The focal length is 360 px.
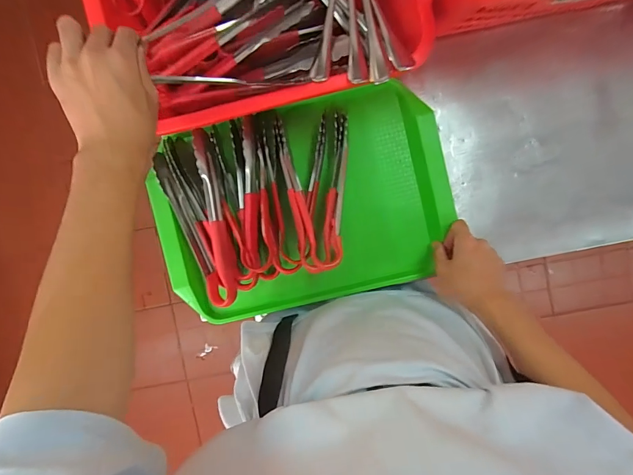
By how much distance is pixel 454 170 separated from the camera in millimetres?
552

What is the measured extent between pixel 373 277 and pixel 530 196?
0.905ft

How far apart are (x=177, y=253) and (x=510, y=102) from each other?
53.2 cm

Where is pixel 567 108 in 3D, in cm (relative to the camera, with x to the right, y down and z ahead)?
(37.5, -19.3, 54.2)

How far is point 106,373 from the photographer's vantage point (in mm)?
277

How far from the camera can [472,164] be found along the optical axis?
1.804 ft

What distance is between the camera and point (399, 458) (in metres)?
0.251

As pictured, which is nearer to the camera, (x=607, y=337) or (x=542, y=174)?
(x=542, y=174)

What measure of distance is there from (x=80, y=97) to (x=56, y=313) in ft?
0.603

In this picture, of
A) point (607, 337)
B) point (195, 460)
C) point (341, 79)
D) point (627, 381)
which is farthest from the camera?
point (627, 381)

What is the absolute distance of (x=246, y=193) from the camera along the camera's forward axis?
0.486 metres

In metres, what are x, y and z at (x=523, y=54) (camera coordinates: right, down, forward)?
(0.308, -0.274, 0.540)

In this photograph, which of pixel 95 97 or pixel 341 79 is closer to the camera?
pixel 95 97

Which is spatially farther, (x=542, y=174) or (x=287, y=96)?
(x=542, y=174)

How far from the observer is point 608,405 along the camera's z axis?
33.6cm

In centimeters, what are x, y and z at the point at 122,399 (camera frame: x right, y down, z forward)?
(-15.8, 13.2, 28.7)

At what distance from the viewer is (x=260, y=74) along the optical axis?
0.479m

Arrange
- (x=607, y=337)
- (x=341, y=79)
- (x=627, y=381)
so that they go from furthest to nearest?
(x=627, y=381) → (x=607, y=337) → (x=341, y=79)

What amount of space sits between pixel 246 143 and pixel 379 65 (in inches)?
7.70

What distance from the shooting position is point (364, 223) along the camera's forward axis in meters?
0.543

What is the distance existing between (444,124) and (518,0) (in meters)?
0.163

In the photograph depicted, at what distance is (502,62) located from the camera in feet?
1.785

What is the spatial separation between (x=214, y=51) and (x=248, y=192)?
0.188 m
